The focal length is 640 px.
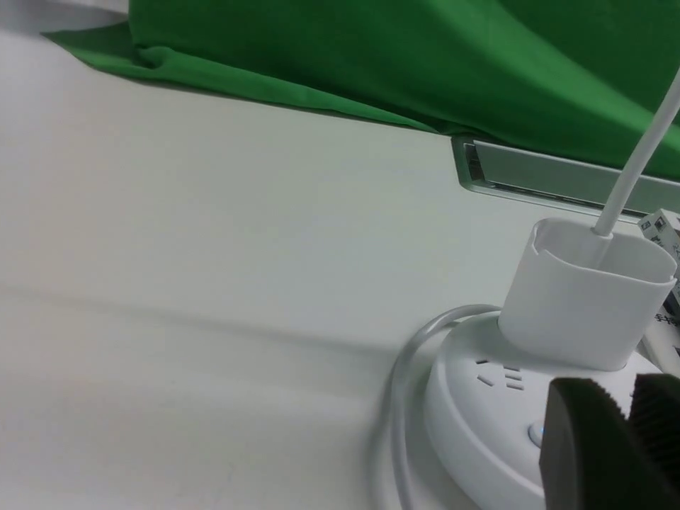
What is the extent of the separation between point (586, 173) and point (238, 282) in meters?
0.382

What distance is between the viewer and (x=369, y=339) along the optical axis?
35.3 cm

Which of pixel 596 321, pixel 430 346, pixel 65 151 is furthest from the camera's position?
pixel 65 151

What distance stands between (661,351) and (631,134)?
0.291 m

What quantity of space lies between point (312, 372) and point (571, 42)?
41.7cm

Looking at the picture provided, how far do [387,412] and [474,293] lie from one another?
12.9cm

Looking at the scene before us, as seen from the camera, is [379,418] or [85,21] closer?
[379,418]

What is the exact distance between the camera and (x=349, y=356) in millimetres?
339

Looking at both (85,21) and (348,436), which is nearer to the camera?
(348,436)

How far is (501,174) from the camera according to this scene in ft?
1.864

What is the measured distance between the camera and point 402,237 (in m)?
0.453

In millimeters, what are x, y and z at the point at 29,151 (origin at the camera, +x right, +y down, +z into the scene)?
(-220, -73, 470)

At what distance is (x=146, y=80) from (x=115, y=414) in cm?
42.2

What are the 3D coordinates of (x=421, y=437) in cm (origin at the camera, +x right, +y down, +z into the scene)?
(3.8, 8.6, 29.7)

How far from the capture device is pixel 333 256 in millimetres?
419

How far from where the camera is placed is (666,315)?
412mm

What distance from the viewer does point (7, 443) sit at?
0.265 meters

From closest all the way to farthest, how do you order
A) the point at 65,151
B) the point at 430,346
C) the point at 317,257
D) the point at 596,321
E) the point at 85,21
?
the point at 596,321 → the point at 430,346 → the point at 317,257 → the point at 65,151 → the point at 85,21

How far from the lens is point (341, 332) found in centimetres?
35.5

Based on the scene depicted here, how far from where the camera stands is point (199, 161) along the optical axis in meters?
0.500

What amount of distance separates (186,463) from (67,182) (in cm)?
25.1

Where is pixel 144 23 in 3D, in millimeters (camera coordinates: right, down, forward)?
(-188, -224, 635)

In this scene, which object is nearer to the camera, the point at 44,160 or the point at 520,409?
the point at 520,409
